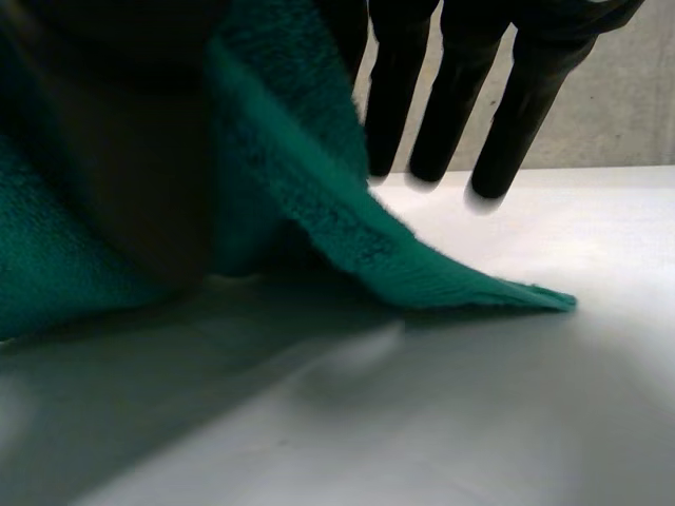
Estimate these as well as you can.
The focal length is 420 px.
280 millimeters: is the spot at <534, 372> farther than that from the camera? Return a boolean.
false
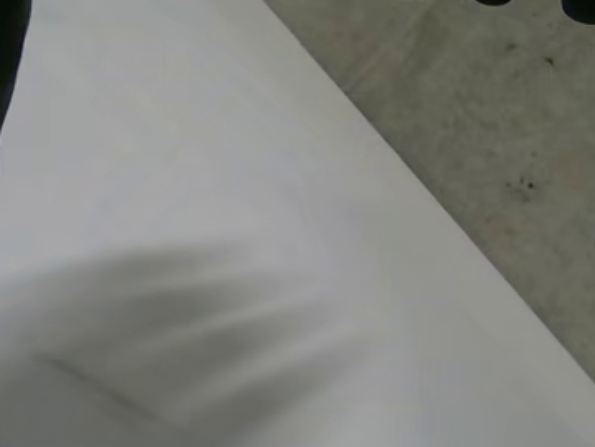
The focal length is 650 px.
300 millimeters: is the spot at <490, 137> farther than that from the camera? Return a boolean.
true
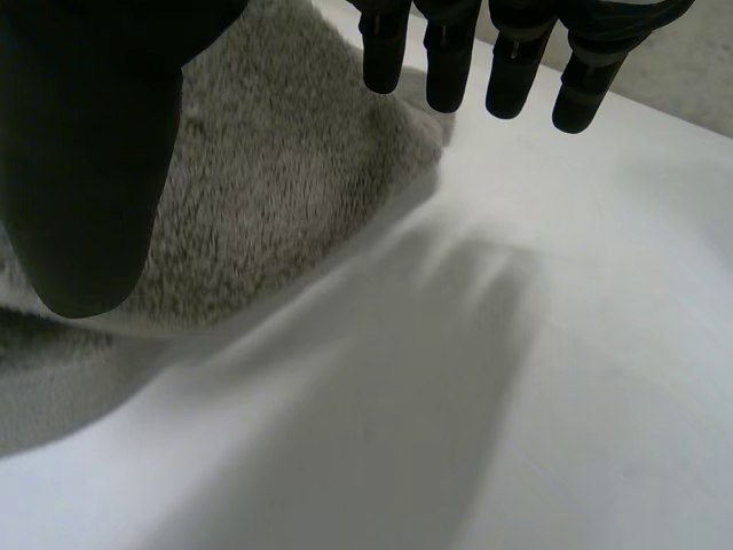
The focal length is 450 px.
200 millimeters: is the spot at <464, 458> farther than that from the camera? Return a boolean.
false
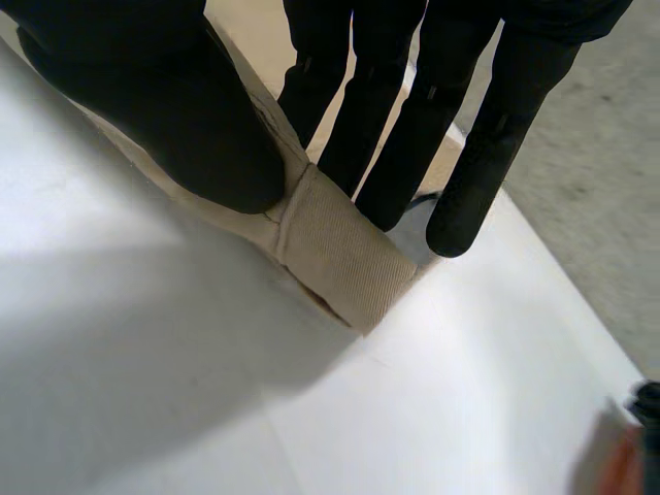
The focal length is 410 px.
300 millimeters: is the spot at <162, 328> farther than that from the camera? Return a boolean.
false
